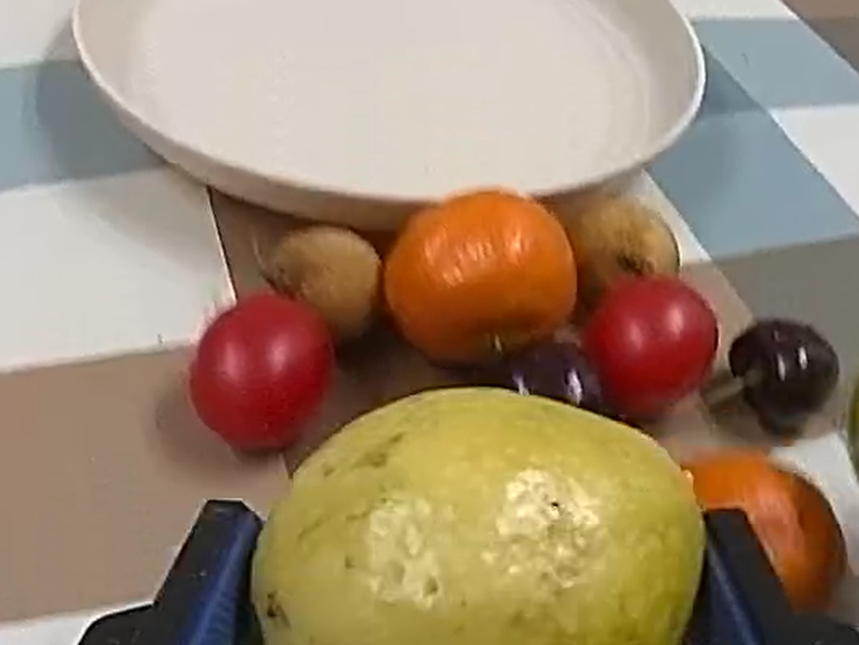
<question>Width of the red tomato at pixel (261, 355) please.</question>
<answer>2.7 cm</answer>
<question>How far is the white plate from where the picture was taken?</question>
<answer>31.7 cm</answer>
